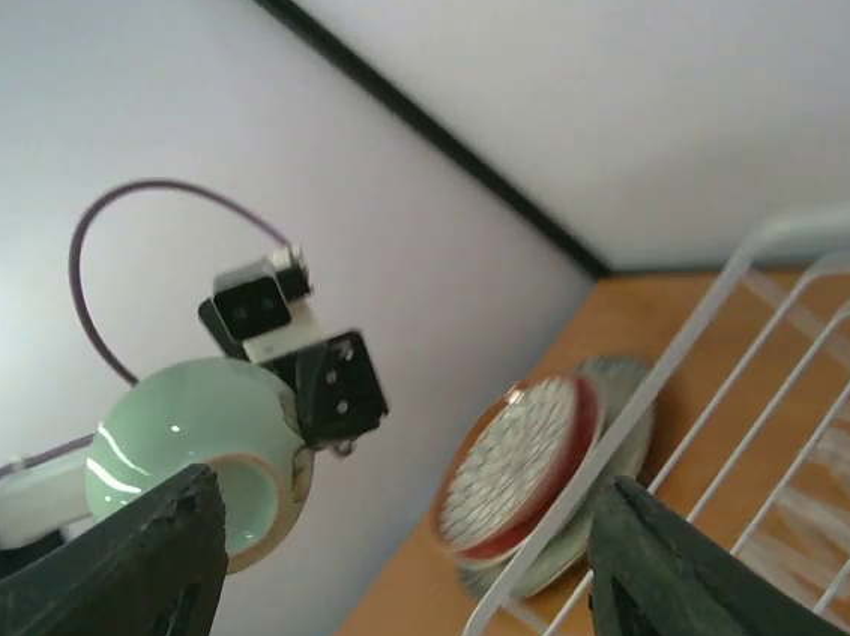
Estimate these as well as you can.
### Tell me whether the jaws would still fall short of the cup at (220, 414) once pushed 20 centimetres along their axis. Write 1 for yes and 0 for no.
0

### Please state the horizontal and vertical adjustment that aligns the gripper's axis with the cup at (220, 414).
Move the gripper 9.2 centimetres to the left and 10.8 centimetres down.

